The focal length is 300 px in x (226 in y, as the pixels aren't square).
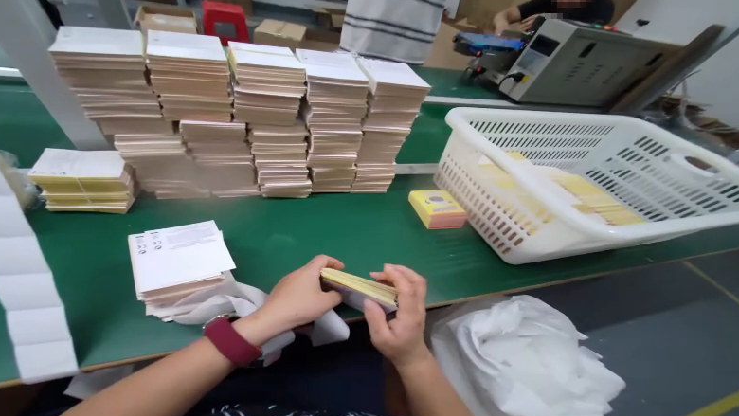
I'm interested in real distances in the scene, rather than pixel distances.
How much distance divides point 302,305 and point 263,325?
0.140ft

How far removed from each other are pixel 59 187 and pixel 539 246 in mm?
632

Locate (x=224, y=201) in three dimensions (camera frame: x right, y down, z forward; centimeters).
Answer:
(-23.1, -1.3, 46.0)

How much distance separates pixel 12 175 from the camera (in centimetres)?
33.3

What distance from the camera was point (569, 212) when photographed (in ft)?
1.238

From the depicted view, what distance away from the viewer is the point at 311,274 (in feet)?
0.993

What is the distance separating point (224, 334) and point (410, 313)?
18.1cm

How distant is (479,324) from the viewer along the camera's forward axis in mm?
438

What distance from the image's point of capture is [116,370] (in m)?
0.290

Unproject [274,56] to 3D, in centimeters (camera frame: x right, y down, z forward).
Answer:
(-10.9, -22.3, 36.9)

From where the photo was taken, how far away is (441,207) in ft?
1.761

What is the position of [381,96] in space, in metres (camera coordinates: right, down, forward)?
(0.012, -0.173, 0.398)

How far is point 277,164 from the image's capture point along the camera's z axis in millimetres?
436

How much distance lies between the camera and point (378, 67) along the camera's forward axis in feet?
1.370

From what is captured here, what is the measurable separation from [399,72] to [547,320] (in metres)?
0.511

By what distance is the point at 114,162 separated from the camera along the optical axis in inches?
14.43
